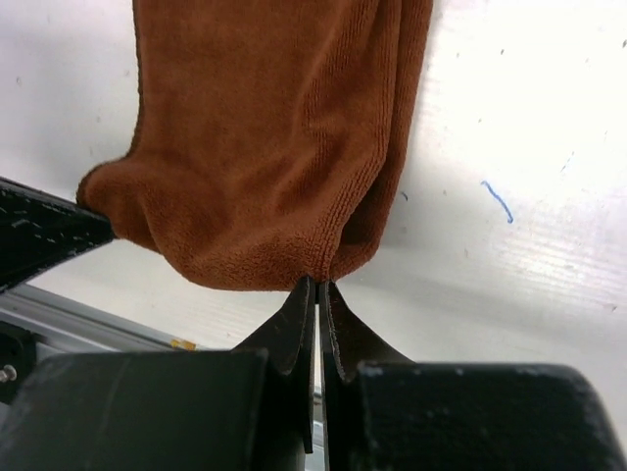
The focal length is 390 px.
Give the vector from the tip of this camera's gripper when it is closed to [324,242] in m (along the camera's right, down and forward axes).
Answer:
(0.003, -0.017, 0.001)

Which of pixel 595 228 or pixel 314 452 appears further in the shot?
pixel 314 452

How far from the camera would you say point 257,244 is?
16.2cm

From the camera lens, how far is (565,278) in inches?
7.26

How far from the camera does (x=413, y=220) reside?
0.651 feet

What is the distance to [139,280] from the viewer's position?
0.856 ft

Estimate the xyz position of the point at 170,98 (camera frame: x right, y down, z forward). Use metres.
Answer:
(-0.084, -0.080, 0.214)

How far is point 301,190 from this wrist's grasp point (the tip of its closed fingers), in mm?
56

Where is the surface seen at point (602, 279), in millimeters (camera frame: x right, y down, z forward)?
(133, 18, 180)

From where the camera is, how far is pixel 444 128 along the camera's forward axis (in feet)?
0.602

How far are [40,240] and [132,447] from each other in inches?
6.96

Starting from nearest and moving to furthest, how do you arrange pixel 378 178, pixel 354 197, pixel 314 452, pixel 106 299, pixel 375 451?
pixel 375 451, pixel 354 197, pixel 378 178, pixel 314 452, pixel 106 299

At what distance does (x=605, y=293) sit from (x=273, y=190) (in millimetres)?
168

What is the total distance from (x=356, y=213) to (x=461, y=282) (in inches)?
2.62

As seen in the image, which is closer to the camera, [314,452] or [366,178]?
[366,178]

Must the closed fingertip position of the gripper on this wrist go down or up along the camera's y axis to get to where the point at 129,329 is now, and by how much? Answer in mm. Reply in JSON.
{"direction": "down", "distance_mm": 45}

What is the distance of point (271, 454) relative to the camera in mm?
47

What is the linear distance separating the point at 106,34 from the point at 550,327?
29.3 centimetres

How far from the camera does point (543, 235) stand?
183 millimetres

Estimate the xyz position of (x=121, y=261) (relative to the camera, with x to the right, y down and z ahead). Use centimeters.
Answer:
(-13.6, 1.3, 26.1)

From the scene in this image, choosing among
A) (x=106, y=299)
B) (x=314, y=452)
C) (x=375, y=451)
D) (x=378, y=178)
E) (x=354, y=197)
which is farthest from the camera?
(x=106, y=299)

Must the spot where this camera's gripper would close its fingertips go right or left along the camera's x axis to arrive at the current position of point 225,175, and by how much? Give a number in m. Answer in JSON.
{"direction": "left", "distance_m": 0.051}

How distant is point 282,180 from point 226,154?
0.134 ft

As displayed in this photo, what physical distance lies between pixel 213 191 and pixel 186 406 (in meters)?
0.189

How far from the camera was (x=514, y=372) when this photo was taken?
0.033 m

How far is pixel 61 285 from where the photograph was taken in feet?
0.930
